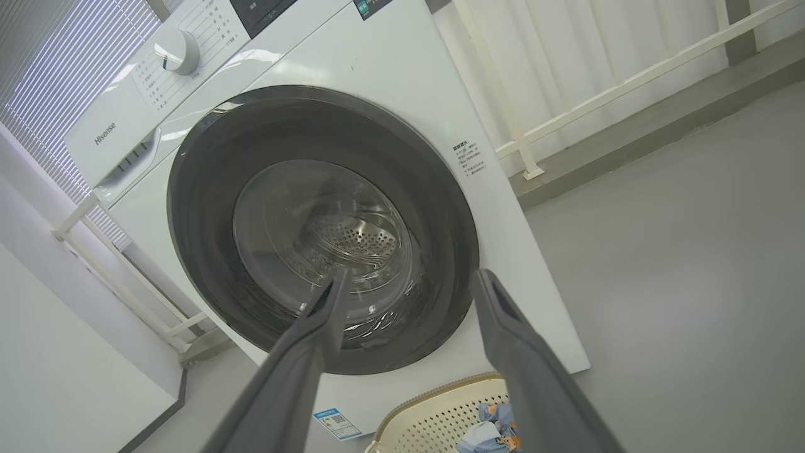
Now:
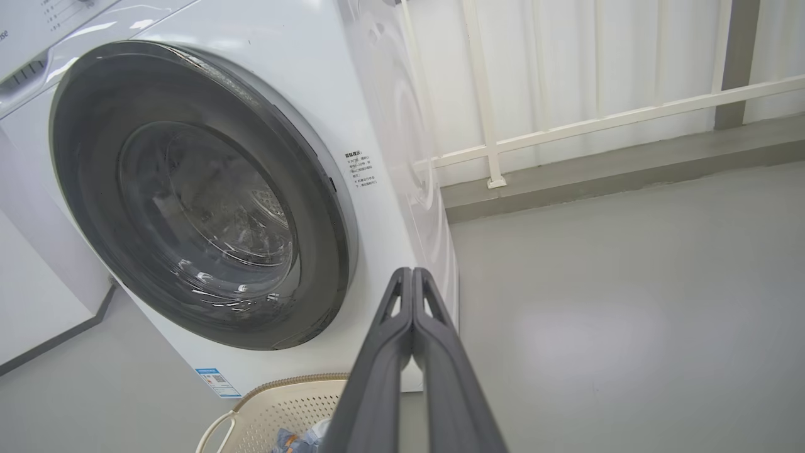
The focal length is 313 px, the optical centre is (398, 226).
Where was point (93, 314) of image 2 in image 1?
[175, 399]
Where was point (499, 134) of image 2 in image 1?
[524, 127]
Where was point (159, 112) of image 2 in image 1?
[274, 154]
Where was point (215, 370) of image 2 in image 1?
[334, 410]
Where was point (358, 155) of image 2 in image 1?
[466, 144]
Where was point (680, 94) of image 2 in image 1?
[687, 42]
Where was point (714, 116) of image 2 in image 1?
[725, 52]
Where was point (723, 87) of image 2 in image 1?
[730, 21]
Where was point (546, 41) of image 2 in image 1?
[546, 30]
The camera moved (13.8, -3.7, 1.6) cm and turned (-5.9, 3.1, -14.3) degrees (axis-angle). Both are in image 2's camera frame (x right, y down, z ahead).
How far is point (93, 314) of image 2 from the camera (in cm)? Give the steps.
Match in image 1: (175, 399)
Lens distortion: too large to triangulate
Depth by eye: about 129.3 cm
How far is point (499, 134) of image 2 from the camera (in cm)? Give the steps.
Match in image 1: (524, 127)
Lens distortion: small
Corrected for the turn = (524, 127) rotated by (5.9, -3.1, 14.3) degrees = (533, 126)
Parallax in x = 533 - 499 = 34 px
Pixels from centre = 533 - 398 = 135 px
Depth = (focal length * move right - pixels from centre * move ahead) / parallax = (313 * 13.8 - 135 * 1.6) / 34 = (4319.4 - 216) / 34 = 4103.4 / 34 = 120.7 cm
